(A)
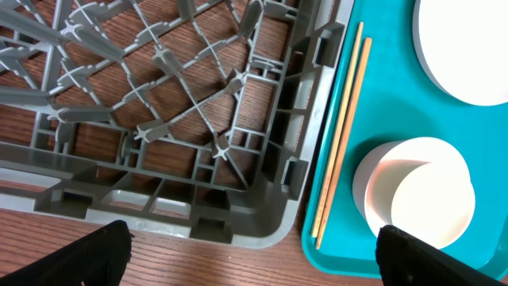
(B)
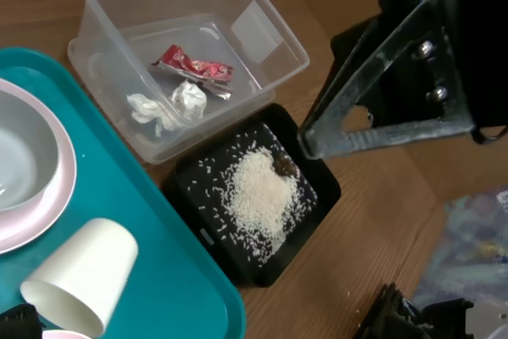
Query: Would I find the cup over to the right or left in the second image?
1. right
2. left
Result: 2.
